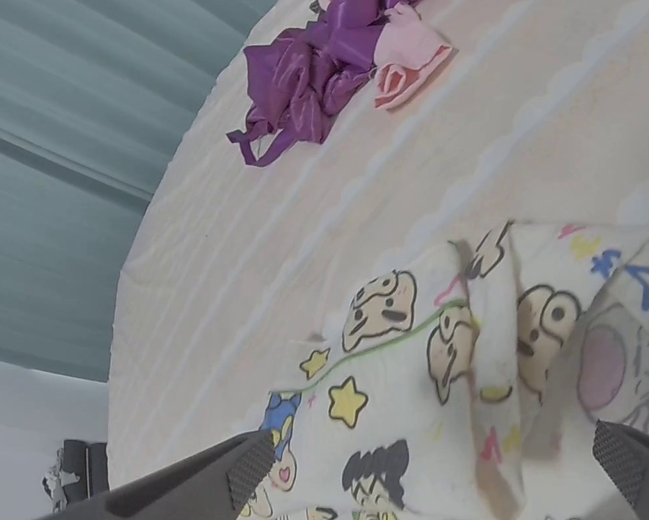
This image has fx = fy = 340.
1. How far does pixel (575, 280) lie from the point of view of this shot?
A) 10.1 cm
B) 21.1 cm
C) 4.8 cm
A
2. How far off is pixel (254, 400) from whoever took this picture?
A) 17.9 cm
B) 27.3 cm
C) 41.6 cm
B
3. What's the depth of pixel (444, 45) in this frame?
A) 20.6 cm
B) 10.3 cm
A
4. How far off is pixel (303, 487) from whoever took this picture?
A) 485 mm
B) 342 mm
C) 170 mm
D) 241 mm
C
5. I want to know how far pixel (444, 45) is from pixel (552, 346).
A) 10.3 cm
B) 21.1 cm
B
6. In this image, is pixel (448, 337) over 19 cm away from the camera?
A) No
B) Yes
A
